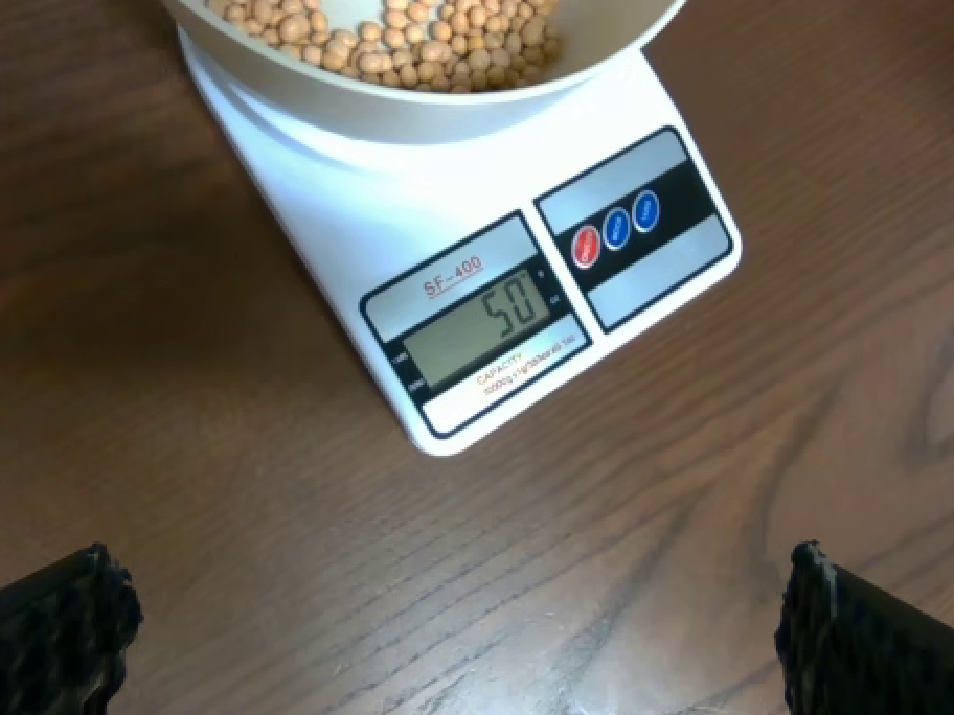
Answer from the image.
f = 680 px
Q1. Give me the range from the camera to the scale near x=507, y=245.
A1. 23.8 centimetres.

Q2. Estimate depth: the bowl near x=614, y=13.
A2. 19.3 centimetres.

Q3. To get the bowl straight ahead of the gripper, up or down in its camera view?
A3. Up.

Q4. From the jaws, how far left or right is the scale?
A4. 1.6 centimetres right.

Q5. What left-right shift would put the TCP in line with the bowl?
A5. 4.4 centimetres right.

